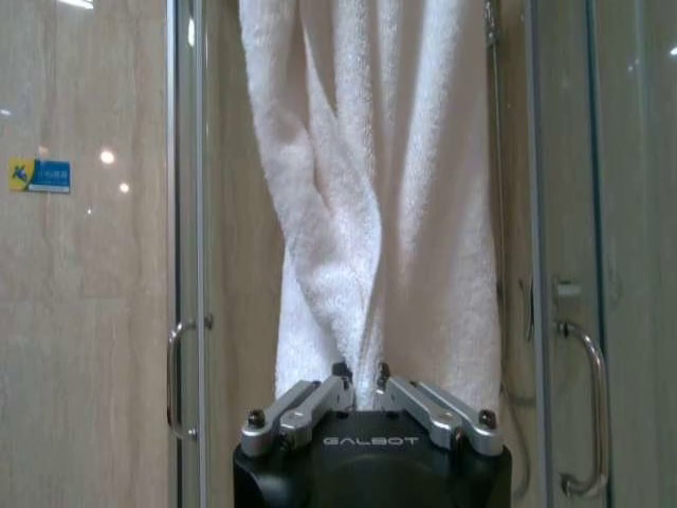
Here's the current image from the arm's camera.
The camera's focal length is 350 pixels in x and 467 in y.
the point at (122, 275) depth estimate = 92 cm
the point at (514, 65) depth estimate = 92 cm
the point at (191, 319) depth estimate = 60 cm
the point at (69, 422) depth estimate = 86 cm
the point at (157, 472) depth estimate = 92 cm
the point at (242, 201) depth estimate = 102 cm
